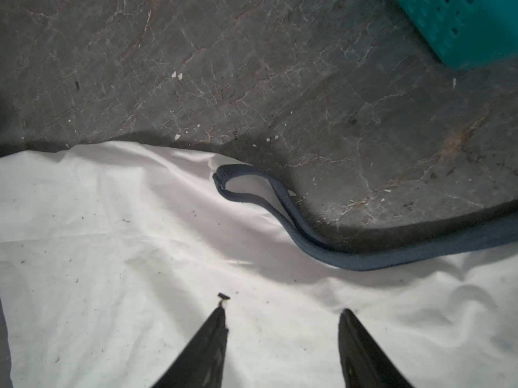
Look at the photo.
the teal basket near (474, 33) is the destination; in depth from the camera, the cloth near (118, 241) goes closer
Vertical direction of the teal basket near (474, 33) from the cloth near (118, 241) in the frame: up
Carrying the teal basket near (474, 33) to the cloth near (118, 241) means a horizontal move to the left in the frame.
